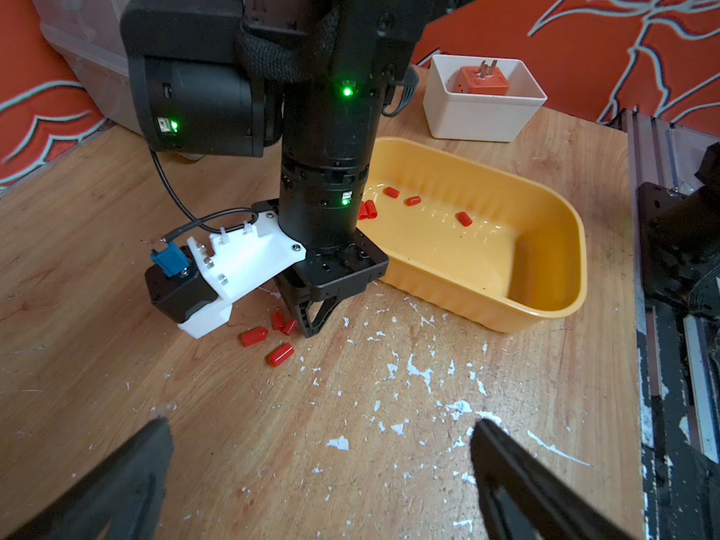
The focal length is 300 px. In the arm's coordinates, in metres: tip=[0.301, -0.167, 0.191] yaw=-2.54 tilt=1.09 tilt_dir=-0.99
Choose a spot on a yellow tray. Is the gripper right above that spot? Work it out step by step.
Yellow tray: pixel (502, 271)
Spot straight below the gripper: (309, 467)
Gap right in the image ~ 0.220 m
Gap up in the image ~ 0.178 m
Image right, in the arm's axes = (cos(yaw), sin(yaw)) = (cos(-2.54), sin(-2.54)) = (-0.824, -0.566)
Image up, in the arm's axes = (-sin(yaw), cos(yaw)) = (0.566, -0.824)
Move = gap right * image right + gap up * image up = 0.220 * (-0.824, -0.566) + 0.178 * (0.566, -0.824) = (-0.081, -0.271) m
Target = tip + move = (0.301, -0.167) + (-0.081, -0.271) = (0.220, -0.438) m
Distance to move = sqrt((-0.081)**2 + (-0.271)**2) = 0.283 m
Lined up (within 0.02 m)? 0.283 >= 0.02, so no
